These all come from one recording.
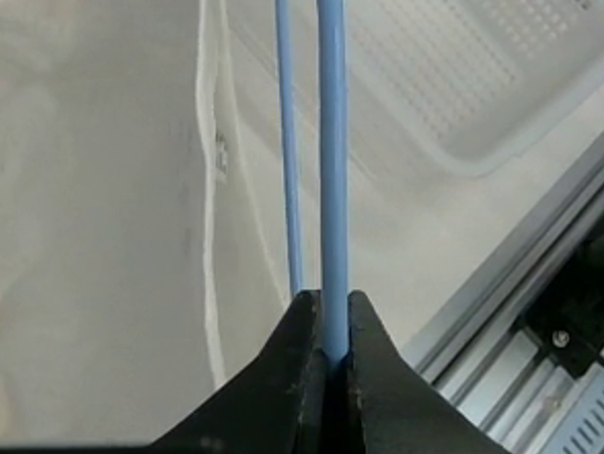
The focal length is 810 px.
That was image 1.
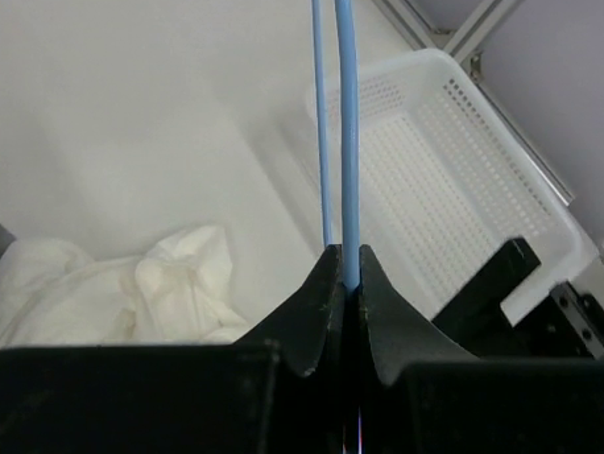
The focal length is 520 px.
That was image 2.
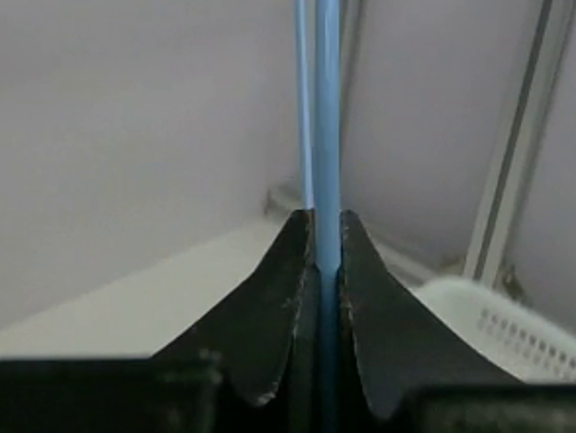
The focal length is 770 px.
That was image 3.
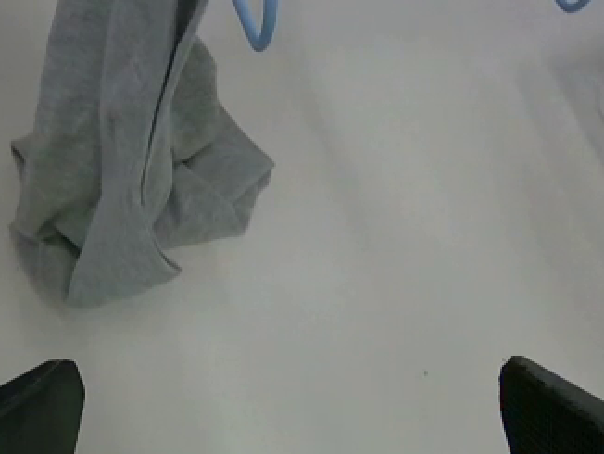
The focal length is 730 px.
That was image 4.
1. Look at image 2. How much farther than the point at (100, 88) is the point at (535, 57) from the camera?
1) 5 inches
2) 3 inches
1
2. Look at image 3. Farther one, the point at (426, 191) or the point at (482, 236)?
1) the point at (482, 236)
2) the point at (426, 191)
2
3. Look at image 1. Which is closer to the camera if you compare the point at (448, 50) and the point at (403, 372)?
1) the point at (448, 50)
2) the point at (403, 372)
2
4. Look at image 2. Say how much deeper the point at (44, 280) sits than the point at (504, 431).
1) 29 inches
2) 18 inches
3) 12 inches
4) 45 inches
2
